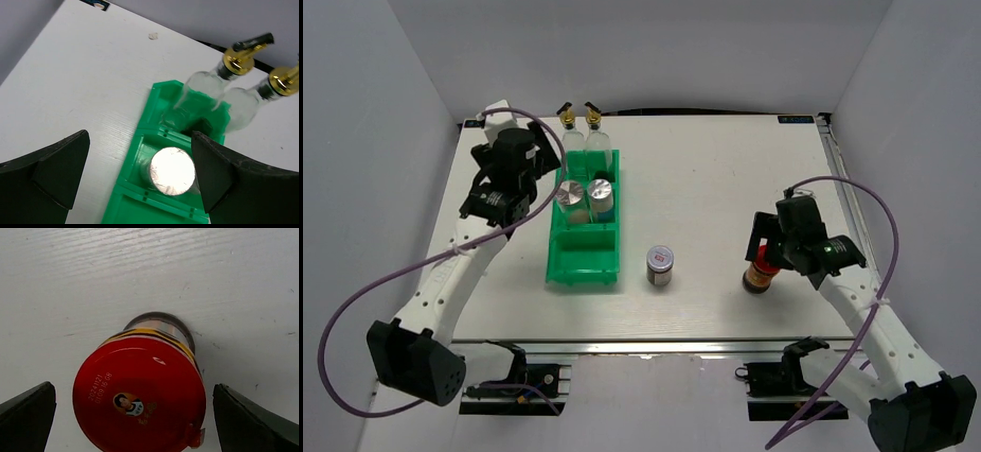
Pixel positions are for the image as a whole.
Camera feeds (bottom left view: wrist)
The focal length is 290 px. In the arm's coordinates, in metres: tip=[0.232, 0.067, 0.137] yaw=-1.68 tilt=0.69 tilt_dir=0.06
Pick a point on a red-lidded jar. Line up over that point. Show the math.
Red-lidded jar: at (138, 398)
Spot straight below the gripper: (133, 390)
Gap right in the image ≈ 0.004 m
Gap up in the image ≈ -0.002 m
Image right, in the arm's axes = (cos(yaw), sin(yaw)) = (cos(-1.68), sin(-1.68)) = (-0.109, -0.994)
Image up, in the arm's axes = (-sin(yaw), cos(yaw)) = (0.994, -0.109)
Move = gap right × image right + gap up × image up = 0.004 × (-0.109, -0.994) + (-0.002) × (0.994, -0.109) = (-0.002, -0.004) m
New position = tip + move = (0.232, 0.067) + (-0.002, -0.004) = (0.230, 0.063) m
Distance to move = √((-0.002)² + (-0.004)²) = 0.004 m
Lined up before moving (within 0.02 m)? 0.004 < 0.02, so yes
